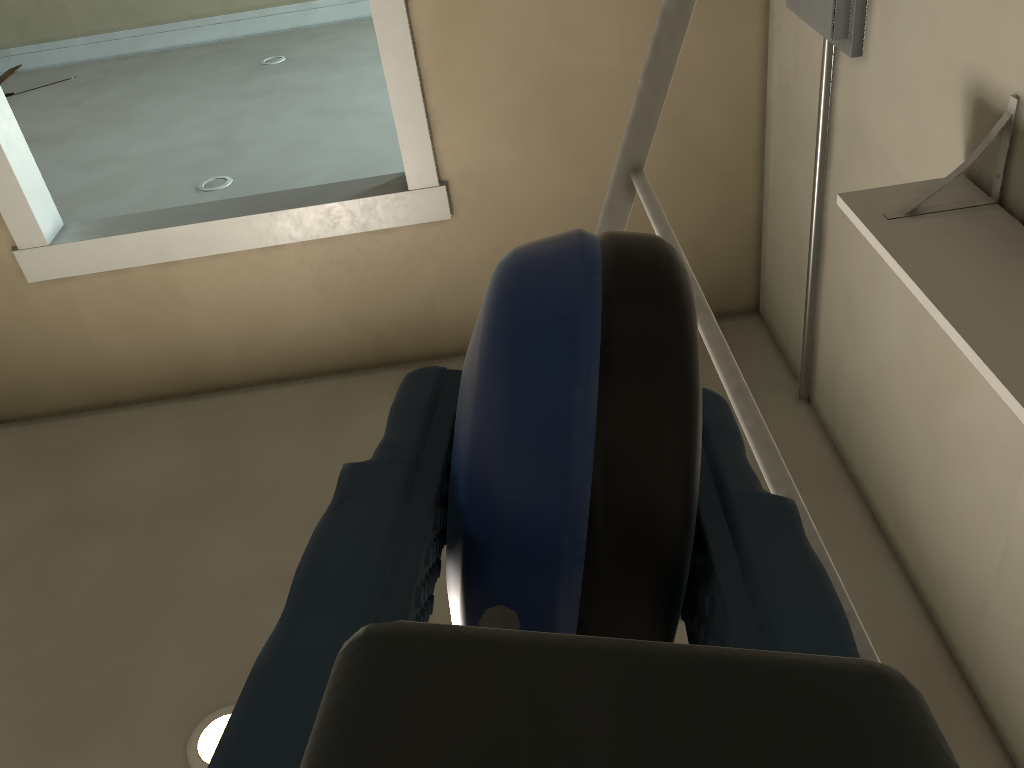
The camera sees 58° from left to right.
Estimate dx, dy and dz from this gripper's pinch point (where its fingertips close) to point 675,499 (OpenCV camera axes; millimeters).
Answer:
(11, 8, -56)

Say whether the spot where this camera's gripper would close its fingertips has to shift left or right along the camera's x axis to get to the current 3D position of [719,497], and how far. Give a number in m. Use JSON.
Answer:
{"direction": "right", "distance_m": 0.020}

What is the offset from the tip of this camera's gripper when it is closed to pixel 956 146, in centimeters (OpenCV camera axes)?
(83.6, -45.8, 158.4)

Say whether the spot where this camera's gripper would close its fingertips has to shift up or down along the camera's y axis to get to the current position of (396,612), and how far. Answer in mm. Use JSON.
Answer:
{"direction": "down", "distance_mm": 19}

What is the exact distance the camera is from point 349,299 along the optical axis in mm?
3200

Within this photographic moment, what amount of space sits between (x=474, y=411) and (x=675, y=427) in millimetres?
26

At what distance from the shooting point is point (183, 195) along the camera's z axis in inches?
195.40

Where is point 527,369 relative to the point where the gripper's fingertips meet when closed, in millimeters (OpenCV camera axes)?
(-7, -8, -51)

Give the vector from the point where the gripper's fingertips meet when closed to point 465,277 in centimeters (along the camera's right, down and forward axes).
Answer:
(-17.0, -37.4, 301.4)

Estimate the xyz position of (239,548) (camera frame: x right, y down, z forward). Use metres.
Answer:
(-0.798, 0.482, 2.698)

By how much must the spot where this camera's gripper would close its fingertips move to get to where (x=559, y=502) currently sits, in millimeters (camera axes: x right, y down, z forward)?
(-3, 8, -56)

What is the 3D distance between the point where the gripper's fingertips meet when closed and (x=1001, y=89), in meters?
1.706

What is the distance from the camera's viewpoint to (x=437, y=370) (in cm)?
16.2

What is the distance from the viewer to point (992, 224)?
157.5 cm

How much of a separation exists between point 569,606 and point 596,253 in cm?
4.8

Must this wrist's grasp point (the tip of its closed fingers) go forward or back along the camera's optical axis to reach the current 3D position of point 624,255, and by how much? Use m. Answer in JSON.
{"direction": "back", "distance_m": 0.041}

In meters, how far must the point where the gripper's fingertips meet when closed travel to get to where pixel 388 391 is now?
3.105

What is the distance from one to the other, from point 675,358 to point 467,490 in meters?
0.032

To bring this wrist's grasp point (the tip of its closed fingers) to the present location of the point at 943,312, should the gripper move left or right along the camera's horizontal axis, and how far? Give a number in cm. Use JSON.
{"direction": "right", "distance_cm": 64.0}

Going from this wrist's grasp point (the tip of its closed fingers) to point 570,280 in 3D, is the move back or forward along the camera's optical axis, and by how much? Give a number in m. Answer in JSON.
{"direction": "back", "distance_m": 0.046}
